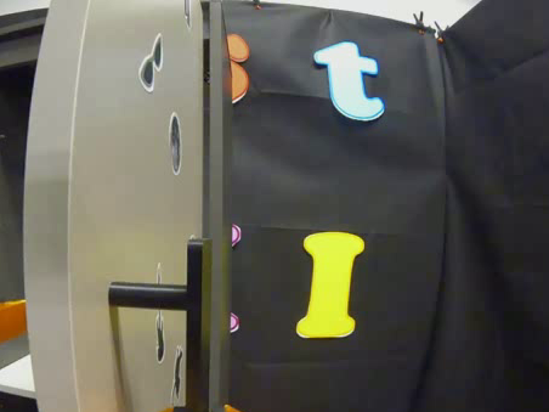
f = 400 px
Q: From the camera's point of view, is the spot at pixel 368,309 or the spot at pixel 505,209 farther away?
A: The spot at pixel 368,309
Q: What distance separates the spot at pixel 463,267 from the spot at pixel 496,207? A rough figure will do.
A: Approx. 8 inches
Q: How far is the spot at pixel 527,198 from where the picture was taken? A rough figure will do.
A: Approx. 26 inches
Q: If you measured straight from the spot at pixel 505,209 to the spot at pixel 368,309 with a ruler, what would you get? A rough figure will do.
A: Approx. 17 inches
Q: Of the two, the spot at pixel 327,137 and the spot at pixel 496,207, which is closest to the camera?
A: The spot at pixel 496,207
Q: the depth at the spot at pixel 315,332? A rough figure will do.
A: Approx. 36 inches
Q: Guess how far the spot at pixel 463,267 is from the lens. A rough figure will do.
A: Approx. 34 inches
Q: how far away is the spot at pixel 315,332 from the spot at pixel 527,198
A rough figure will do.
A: Approx. 24 inches
